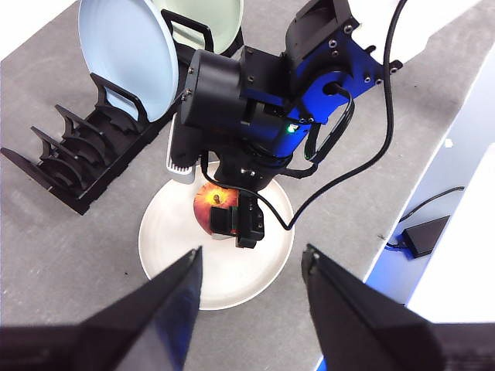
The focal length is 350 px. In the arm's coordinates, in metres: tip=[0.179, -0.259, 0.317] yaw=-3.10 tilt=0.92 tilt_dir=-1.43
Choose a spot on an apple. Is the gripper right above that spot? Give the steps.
Apple: at (208, 204)
Spot straight below the gripper: (291, 354)
Error right in the picture ≈ -0.078 m
Error up in the picture ≈ 0.141 m
Picture right, in the arm's axes = (cos(yaw), sin(yaw)) = (cos(-3.10), sin(-3.10)) = (-0.999, -0.042)
Picture up, in the arm's axes = (-sin(yaw), cos(yaw)) = (0.042, -0.999)
Move = error right × picture right + error up × picture up = -0.078 × (-0.999, -0.042) + 0.141 × (0.042, -0.999) = (0.084, -0.138) m
Goal = tip + move = (0.179, -0.259) + (0.084, -0.138) = (0.263, -0.397) m
Length of the move = √(0.084² + (-0.138)²) = 0.162 m
Lined up (within 0.02 m)? 0.162 ≥ 0.02, so no
